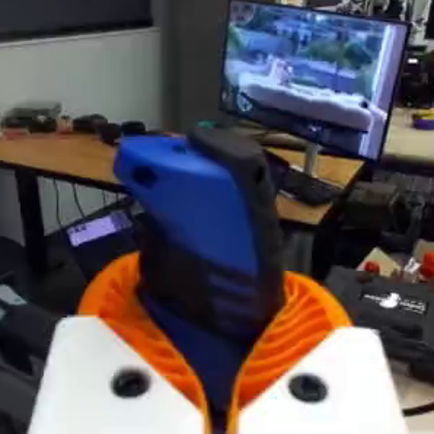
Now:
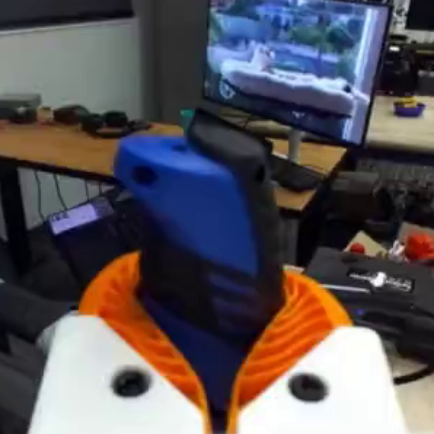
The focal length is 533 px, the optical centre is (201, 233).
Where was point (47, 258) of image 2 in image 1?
[63, 264]
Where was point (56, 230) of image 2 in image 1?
[74, 242]
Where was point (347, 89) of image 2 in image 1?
[364, 105]
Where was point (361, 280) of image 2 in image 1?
[375, 301]
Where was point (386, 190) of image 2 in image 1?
[403, 201]
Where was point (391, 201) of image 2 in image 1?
[407, 213]
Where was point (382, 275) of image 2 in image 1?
[396, 297]
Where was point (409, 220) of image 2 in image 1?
[426, 237]
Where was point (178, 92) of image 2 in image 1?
[196, 104]
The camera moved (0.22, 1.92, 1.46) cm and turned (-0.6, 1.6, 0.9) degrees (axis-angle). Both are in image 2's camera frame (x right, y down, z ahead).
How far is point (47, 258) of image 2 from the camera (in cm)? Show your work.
Match in image 1: (63, 264)
Lens distortion: small
With the camera's turn undone = (63, 264) rotated by (0.6, -1.6, -0.9) degrees = (48, 261)
Disparity in y = 261 − 258 = 3 px, too small to triangulate
Depth by eye ≈ 279.2 cm
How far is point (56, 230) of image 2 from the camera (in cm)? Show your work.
Match in image 1: (74, 242)
Lens distortion: small
With the camera's turn undone = (74, 242) rotated by (0.6, -1.6, -0.9) degrees = (58, 239)
Disparity in y = 239 − 230 = 9 px, too small to triangulate
Depth by eye ≈ 114.8 cm
